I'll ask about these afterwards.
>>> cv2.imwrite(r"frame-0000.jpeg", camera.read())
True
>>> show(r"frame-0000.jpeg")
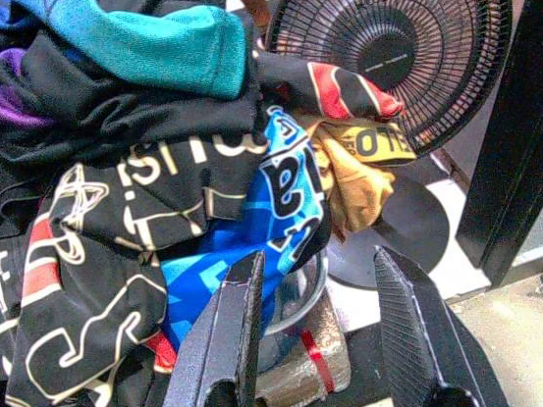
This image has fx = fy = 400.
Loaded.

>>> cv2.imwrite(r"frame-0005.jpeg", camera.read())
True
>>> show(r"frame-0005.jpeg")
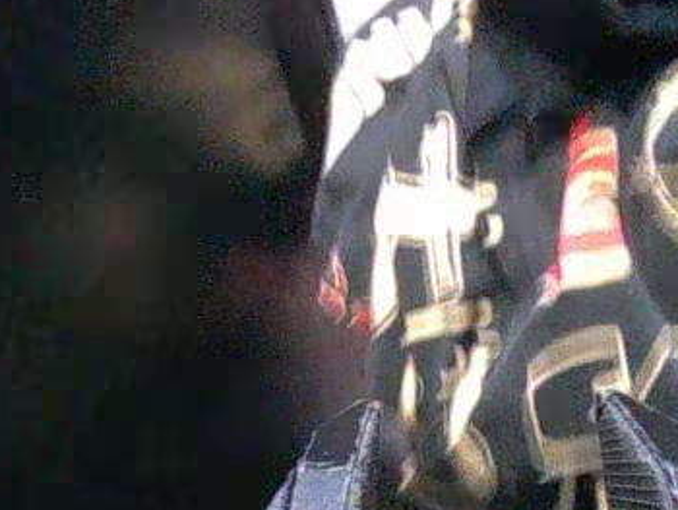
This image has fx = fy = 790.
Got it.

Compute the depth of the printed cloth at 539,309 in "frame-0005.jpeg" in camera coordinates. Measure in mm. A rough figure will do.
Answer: Approximately 241 mm.
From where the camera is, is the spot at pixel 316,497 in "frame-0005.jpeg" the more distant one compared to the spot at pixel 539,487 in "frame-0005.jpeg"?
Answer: No.
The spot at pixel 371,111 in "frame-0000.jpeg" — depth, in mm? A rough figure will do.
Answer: Approximately 309 mm.
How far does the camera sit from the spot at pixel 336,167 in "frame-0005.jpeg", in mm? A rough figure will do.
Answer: Approximately 348 mm.
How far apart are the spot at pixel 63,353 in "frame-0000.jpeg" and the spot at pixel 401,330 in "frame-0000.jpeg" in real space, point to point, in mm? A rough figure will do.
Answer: Approximately 216 mm.
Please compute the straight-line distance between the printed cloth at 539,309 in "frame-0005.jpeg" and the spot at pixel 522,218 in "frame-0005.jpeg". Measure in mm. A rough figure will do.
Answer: Approximately 36 mm.
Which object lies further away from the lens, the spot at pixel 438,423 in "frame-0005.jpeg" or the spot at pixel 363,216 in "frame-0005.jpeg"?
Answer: The spot at pixel 363,216 in "frame-0005.jpeg".
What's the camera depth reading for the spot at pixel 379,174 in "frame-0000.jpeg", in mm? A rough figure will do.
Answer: Approximately 336 mm.
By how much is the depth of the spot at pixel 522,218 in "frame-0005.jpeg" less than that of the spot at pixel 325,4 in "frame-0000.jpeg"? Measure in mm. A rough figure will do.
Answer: 260 mm.
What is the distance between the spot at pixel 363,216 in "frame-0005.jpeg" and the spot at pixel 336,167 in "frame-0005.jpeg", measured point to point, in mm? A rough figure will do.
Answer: Approximately 37 mm.
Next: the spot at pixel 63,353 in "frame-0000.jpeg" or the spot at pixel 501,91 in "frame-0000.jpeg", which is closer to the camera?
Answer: The spot at pixel 63,353 in "frame-0000.jpeg".
